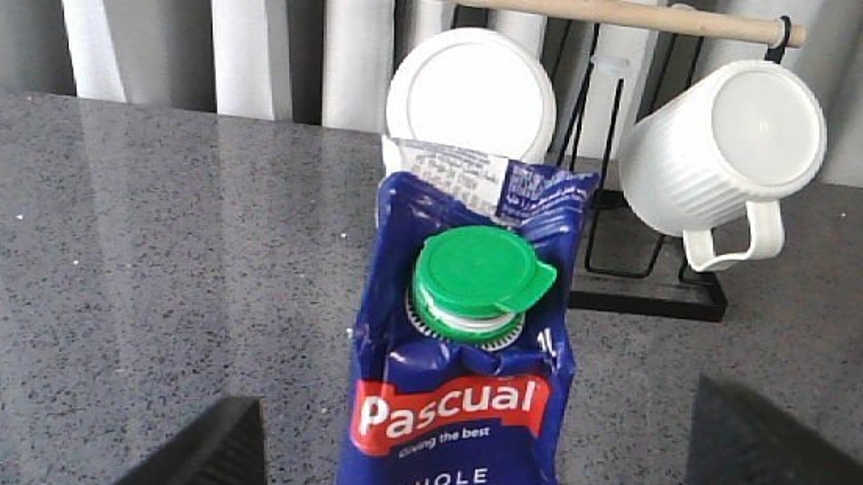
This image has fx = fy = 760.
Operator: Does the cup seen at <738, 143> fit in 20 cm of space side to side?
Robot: yes
